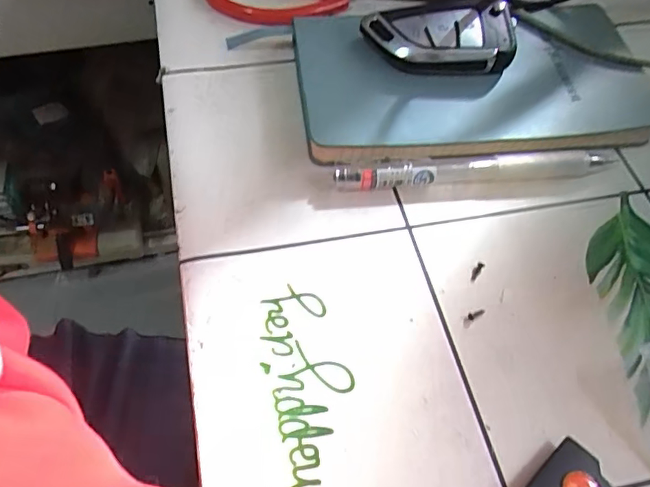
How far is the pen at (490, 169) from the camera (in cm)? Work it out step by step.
Edge pixels: (333, 179), (614, 160)
Actual size across the line of sight ≈ 13.3 cm
Apparent size = sqrt((614 - 333)^2 + (179 - 160)^2) = 282 px
Focal length ≈ 530 px
Distance = focal length * actual size / apparent size = 530 * 13.3 / 282 = 25.0 cm
